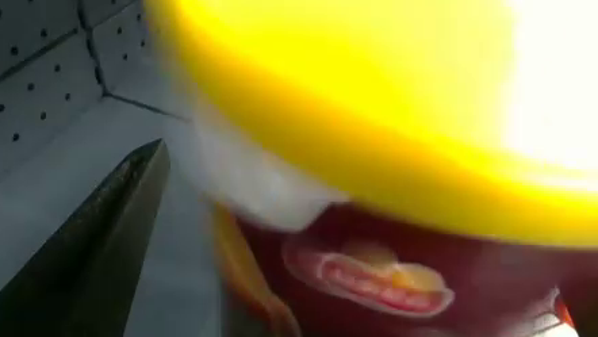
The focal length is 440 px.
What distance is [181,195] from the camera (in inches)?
10.47

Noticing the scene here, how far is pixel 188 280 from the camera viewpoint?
225 mm

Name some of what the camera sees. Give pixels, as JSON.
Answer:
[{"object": "can", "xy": [414, 283]}]

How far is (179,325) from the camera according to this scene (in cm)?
20.9

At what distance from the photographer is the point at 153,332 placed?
206 millimetres
